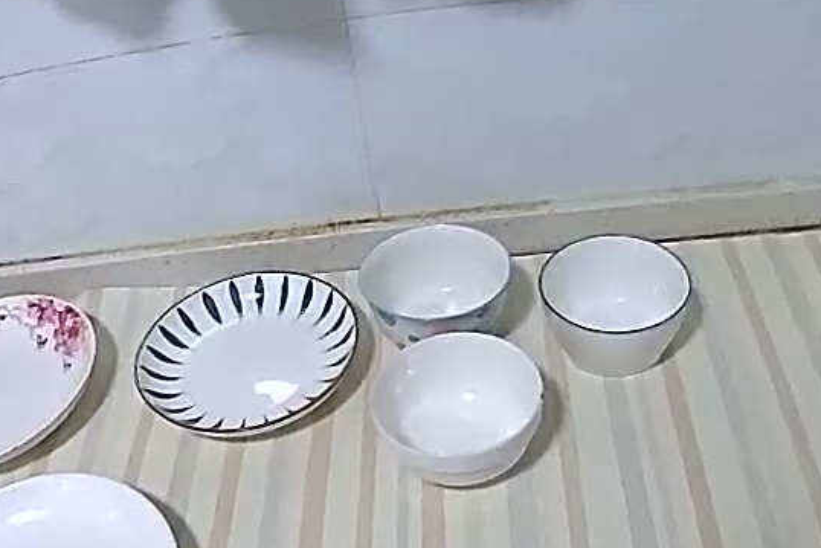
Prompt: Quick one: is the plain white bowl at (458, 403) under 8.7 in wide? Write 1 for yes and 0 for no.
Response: 1

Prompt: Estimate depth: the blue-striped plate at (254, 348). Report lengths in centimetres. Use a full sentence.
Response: In this image, the depth of the blue-striped plate at (254, 348) is roughly 77.7 cm.

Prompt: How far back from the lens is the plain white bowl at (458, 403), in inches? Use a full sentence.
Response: The camera is separated from the plain white bowl at (458, 403) by 26.8 in.

